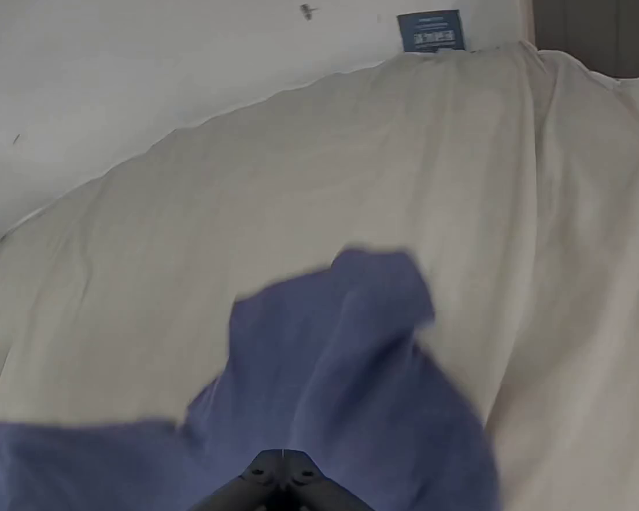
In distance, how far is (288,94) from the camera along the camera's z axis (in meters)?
0.698

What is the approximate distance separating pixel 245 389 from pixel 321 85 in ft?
2.185

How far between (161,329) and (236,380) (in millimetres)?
110

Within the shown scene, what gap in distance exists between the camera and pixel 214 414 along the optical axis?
212 mm

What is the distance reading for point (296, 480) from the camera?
0.071 m

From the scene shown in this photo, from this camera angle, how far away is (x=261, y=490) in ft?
0.220

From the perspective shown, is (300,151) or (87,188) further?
(87,188)

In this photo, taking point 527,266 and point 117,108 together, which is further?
point 117,108

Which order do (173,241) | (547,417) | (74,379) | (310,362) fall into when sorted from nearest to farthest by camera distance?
1. (547,417)
2. (310,362)
3. (74,379)
4. (173,241)

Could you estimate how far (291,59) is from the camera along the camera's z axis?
785 mm

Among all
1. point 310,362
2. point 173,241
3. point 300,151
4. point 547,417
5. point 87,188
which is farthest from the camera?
point 87,188

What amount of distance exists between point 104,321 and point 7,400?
21.0 cm

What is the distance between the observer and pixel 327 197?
355mm

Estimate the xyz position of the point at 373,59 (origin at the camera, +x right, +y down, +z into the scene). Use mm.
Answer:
(155, -535, 797)

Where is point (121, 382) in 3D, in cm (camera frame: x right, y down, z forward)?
(-18.3, 11.4, 25.0)

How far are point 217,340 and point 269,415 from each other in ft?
0.283

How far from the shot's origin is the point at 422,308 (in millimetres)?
225

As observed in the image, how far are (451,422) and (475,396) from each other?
23mm

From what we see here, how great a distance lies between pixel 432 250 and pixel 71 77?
1045mm

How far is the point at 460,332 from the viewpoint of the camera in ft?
0.677

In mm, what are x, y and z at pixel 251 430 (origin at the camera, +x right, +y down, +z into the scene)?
(-45, 118, 197)

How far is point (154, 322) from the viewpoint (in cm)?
29.4

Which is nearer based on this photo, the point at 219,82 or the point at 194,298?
the point at 194,298
